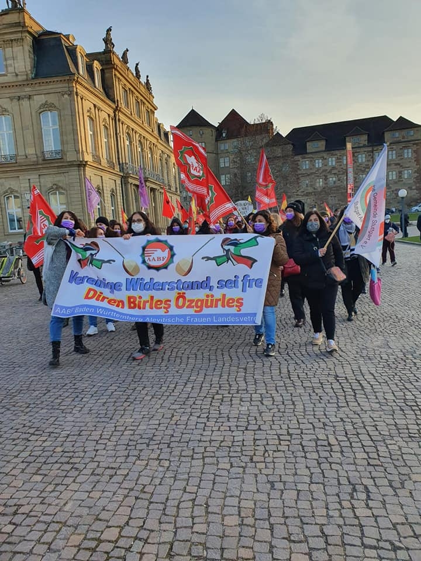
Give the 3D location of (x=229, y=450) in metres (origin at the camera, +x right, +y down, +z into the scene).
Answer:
(0.15, 1.38, 3.68)

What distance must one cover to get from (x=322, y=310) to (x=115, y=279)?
297 centimetres

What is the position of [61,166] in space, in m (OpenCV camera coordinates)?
(-11.88, -9.09, 35.97)

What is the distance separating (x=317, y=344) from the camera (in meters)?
6.57

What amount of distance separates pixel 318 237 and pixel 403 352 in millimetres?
1904

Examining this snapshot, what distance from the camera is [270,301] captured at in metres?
6.32

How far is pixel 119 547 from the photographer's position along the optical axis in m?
2.64

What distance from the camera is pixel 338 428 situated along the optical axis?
3.95 meters

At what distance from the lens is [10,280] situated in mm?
16969

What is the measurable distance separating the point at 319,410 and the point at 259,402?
599 mm

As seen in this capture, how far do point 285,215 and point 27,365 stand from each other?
4.80 metres

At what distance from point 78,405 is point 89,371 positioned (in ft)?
3.93

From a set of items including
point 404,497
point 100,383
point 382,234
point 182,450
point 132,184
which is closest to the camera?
point 404,497

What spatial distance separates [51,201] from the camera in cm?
3675

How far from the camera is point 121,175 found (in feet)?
148

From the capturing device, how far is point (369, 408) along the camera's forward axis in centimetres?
432

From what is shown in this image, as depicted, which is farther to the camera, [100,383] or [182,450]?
[100,383]

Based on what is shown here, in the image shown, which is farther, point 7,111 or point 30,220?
point 7,111

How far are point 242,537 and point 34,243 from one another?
9659 mm

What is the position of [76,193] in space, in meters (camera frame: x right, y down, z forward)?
(-10.78, -6.97, 36.31)

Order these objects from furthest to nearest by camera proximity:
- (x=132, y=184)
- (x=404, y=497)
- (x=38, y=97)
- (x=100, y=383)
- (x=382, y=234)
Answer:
1. (x=132, y=184)
2. (x=38, y=97)
3. (x=382, y=234)
4. (x=100, y=383)
5. (x=404, y=497)

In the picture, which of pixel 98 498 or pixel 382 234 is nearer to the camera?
pixel 98 498

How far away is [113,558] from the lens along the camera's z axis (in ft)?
8.42
